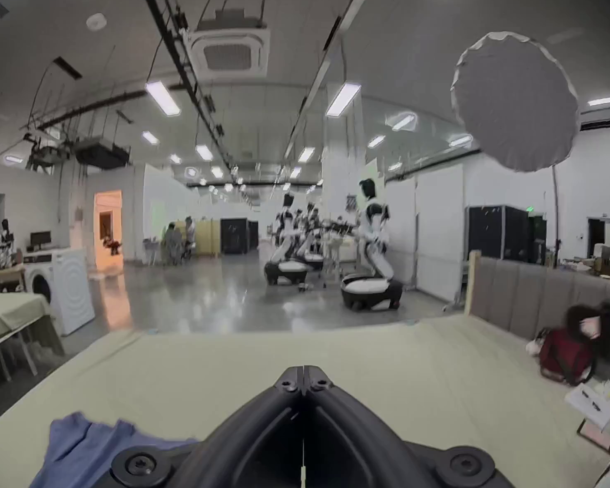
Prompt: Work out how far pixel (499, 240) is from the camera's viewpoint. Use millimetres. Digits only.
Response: 3193

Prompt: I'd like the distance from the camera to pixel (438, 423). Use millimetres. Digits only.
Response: 402

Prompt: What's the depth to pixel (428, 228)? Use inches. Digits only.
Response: 120.4

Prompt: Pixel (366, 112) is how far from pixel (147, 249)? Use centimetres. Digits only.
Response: 805.6

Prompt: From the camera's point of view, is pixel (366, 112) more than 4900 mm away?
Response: Yes.

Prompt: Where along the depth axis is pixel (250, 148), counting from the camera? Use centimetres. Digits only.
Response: 870.5

